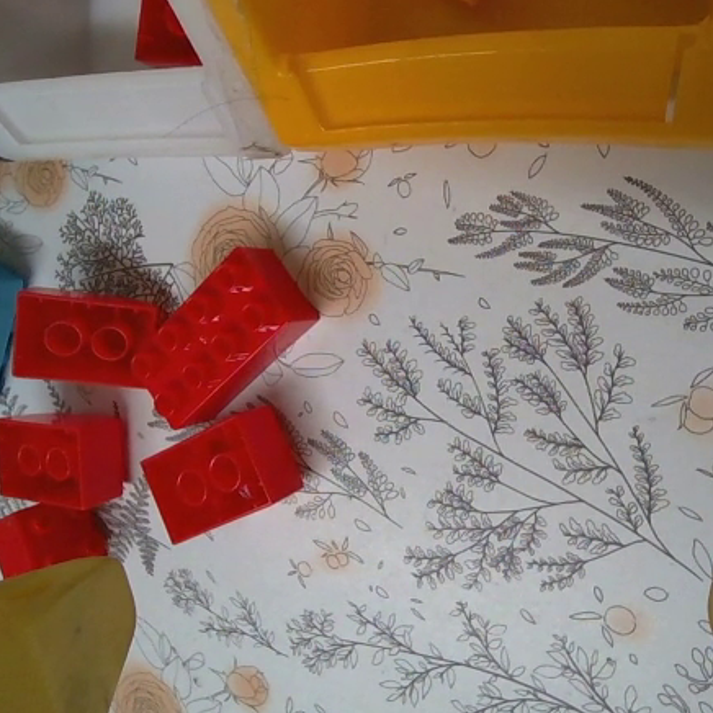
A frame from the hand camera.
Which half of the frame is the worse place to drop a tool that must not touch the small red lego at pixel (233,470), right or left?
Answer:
left
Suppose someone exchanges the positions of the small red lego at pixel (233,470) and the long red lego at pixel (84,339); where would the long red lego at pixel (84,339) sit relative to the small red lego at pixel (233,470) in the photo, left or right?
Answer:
right
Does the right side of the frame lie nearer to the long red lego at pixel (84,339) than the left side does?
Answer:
no
